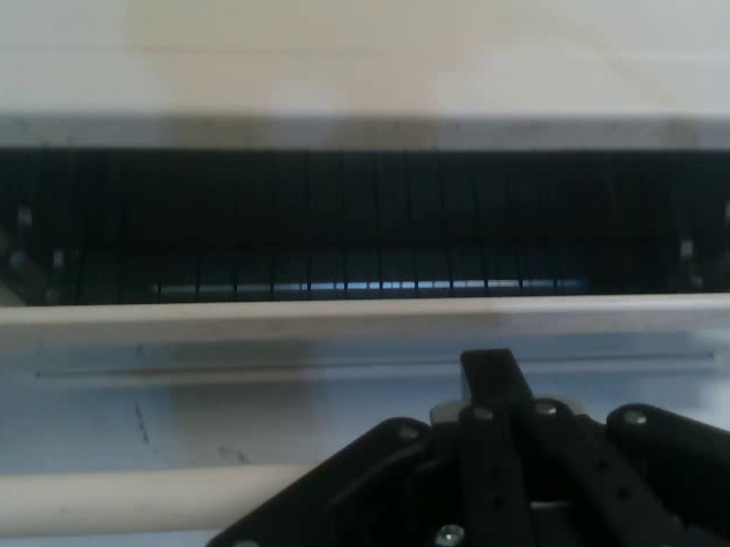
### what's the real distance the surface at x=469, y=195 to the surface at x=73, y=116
35.3 centimeters.

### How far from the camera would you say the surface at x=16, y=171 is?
33.4 centimeters.

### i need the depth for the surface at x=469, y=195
50.8 centimeters.

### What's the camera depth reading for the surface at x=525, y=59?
20.7 centimeters.

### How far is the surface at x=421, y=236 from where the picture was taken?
49.3 centimeters.

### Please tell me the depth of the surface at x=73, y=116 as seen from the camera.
19.1 centimeters.

